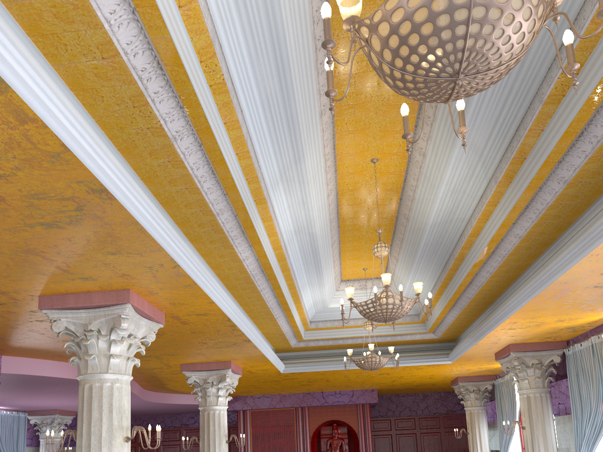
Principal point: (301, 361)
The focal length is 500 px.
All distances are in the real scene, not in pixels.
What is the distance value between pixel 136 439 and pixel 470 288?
1500 centimetres

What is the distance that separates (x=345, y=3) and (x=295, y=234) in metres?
5.06

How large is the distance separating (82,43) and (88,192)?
2.92 feet

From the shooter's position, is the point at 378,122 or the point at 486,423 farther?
the point at 486,423

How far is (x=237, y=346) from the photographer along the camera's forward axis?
28.9ft

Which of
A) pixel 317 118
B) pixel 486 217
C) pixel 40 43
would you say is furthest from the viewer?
pixel 486 217

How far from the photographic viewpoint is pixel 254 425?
17070 millimetres

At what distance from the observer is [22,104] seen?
256cm

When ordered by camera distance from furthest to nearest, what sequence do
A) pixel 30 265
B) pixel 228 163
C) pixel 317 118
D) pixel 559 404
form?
pixel 559 404, pixel 317 118, pixel 30 265, pixel 228 163

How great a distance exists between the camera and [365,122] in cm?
552

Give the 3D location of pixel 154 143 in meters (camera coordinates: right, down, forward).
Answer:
(-1.12, -1.66, 3.85)

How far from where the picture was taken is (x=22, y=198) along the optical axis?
11.4ft

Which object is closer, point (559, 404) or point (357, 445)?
point (559, 404)

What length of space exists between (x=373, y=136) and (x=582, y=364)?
578 cm

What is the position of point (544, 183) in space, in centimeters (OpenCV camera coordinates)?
(236, -173, 490)

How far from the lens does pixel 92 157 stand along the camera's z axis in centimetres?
312

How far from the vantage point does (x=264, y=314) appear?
29.1 ft

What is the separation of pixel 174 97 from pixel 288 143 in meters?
1.76

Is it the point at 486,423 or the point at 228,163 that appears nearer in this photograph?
the point at 228,163

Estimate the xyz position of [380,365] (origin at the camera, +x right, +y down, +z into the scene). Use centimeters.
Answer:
(145, 7, 929)

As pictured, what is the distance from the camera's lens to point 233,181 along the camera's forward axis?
182 inches

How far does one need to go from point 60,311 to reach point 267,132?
2.96 m

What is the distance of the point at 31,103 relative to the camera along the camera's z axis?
257 cm
